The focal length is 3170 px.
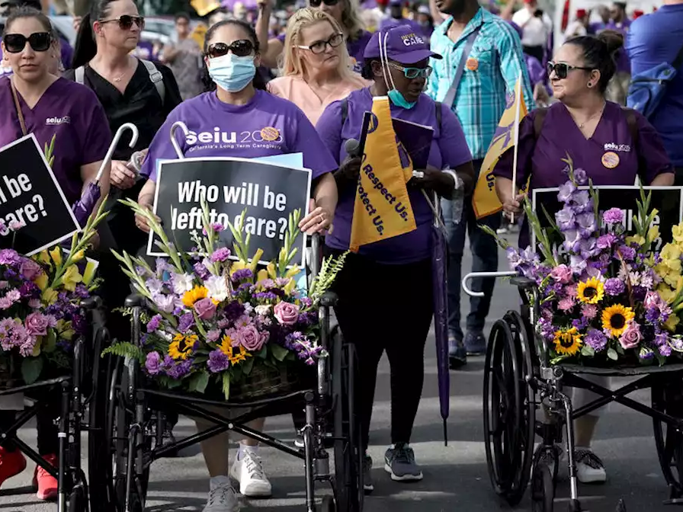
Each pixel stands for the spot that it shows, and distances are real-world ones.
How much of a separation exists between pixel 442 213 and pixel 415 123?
4.94 m

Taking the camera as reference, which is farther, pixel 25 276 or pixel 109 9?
pixel 109 9

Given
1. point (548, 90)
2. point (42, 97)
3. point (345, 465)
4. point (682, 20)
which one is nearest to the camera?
point (345, 465)

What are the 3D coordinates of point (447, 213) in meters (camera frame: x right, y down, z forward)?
(0.58, -0.23, 17.46)

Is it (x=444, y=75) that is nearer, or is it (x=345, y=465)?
(x=345, y=465)

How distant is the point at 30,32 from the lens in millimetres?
12263

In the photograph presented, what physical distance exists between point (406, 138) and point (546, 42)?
2974 centimetres

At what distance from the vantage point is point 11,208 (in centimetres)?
1126

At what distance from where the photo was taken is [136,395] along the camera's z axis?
10369 millimetres

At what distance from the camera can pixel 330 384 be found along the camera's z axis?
10.5 metres

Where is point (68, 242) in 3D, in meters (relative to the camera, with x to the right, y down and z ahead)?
(-1.03, -0.05, 11.99)

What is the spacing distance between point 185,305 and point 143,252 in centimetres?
272

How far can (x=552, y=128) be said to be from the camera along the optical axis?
12735 millimetres

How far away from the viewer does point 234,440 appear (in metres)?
14.5

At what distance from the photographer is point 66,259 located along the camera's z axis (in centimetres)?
1134

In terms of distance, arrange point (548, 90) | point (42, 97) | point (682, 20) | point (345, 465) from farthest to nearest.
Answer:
point (548, 90), point (682, 20), point (42, 97), point (345, 465)

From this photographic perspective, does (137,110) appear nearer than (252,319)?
No

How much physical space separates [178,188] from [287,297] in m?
0.83

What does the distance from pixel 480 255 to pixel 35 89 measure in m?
5.80

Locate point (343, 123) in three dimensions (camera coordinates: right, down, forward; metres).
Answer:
(0.01, -0.53, 12.77)

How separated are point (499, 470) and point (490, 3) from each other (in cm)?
4440

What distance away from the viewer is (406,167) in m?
12.6

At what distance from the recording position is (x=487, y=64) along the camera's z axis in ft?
57.4
